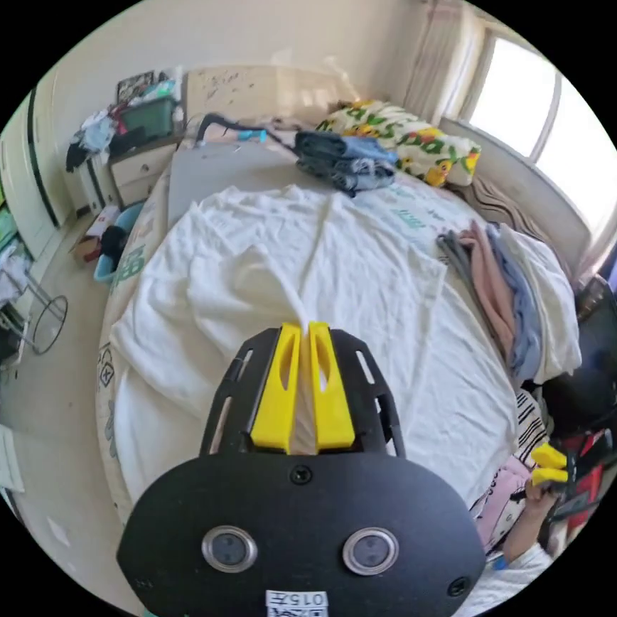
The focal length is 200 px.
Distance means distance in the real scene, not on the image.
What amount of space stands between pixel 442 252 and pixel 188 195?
63.4 centimetres

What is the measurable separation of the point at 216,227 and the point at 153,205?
310 millimetres

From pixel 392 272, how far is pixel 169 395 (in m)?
0.341

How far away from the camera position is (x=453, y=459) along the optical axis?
0.155m

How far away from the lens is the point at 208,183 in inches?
17.20

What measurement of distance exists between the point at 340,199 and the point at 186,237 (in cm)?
31.3

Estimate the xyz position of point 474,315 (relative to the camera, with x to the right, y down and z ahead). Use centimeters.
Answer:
(33.8, 1.0, 32.3)

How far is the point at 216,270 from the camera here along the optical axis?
248mm

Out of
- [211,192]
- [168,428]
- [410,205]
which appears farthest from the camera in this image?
[410,205]

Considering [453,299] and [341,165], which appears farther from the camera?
[341,165]

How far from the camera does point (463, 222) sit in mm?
598

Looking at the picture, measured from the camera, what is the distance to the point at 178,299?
0.219 metres

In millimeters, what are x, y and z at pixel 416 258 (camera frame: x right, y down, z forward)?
(196, -93, 328)

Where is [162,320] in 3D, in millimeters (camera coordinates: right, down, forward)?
(-177, 12, 203)

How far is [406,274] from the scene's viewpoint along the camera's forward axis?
307mm

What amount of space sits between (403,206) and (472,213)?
0.640 meters

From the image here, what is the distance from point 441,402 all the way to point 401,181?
864mm

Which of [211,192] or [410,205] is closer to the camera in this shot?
[211,192]

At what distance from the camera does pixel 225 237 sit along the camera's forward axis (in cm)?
29.3

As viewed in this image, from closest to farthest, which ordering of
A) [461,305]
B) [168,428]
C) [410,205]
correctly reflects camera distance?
[168,428] < [461,305] < [410,205]

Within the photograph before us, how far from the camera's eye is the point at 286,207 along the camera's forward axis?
37.1 cm

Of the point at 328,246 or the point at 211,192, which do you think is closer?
the point at 328,246

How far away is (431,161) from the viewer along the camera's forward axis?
0.755 metres
